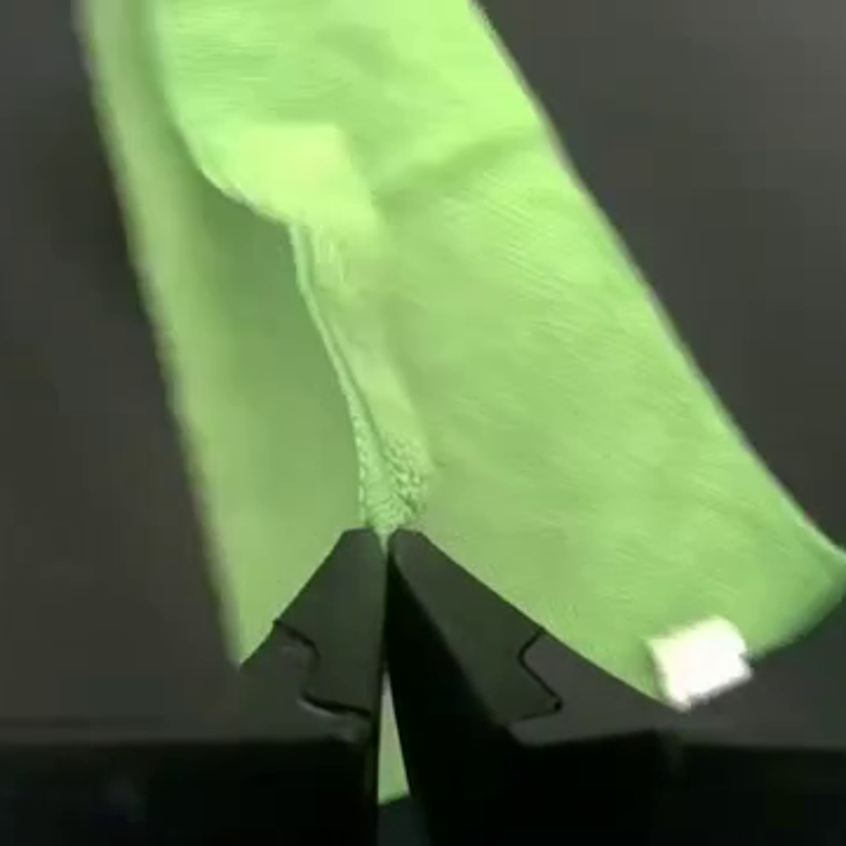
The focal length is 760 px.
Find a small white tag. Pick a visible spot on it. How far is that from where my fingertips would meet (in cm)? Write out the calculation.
Where the fingertips would meet: pixel (390, 556), depth ≈ 10.9 cm
Small white tag: pixel (701, 663), depth ≈ 21.1 cm
Forward = object depth - fingertip depth = 21.1 - 10.9 = 10.2 cm
Right of the fingertips ≈ 9.7 cm
Down from the fingertips ≈ 4.8 cm
Distance = √(forward² + right² + down²) = √(10.2² + 9.7² + 4.8²) = 14.9 cm
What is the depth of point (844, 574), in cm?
21.9
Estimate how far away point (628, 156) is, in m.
0.286
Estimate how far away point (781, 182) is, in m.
0.275
